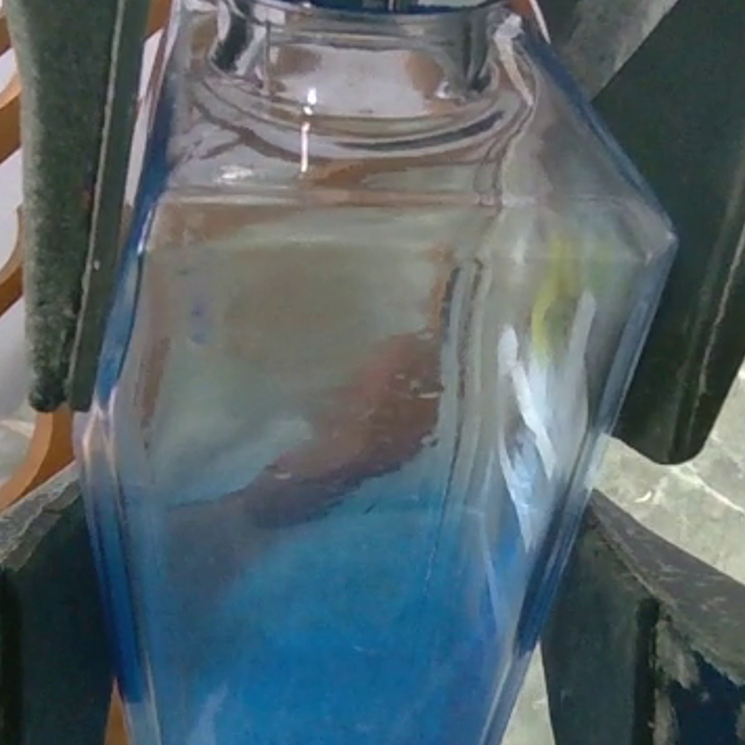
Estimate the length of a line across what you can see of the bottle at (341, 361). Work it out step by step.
Actual size ≈ 5.5 cm
Endpoints: (111, 316), (614, 415)
Size in the image = sqrt((614 - 111)^2 + (415 - 316)^2) = 513 px
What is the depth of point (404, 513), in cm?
9.9
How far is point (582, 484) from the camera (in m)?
0.11
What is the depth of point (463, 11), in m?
0.09
